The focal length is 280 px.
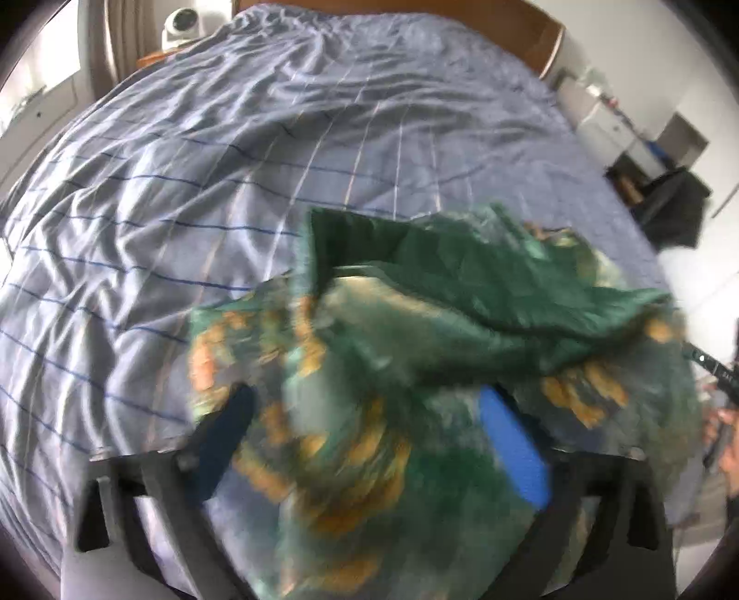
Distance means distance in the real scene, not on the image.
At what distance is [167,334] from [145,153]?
231 mm

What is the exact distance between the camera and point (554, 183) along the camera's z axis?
41.8 cm

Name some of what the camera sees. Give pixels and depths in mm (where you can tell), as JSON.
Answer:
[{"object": "green garment", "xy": [462, 295]}, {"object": "bed", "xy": [184, 161], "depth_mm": 214}]

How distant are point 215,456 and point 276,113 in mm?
353

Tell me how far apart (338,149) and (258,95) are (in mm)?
200

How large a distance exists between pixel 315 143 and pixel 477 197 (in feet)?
0.644

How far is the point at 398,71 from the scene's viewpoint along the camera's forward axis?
0.548m

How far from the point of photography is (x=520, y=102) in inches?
29.31

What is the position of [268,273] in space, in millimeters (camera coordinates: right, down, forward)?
(-71, -26, 195)

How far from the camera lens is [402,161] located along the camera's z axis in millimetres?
300

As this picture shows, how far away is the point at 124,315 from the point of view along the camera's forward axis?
145 mm

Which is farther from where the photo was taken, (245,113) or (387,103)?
(387,103)

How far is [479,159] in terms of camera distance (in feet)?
1.191

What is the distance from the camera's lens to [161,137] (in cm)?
23.0

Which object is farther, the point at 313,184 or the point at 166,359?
the point at 313,184

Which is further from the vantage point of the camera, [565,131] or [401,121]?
[565,131]

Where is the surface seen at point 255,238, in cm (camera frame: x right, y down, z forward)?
(-8.7, -5.5, 20.5)

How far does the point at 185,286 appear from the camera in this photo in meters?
0.173
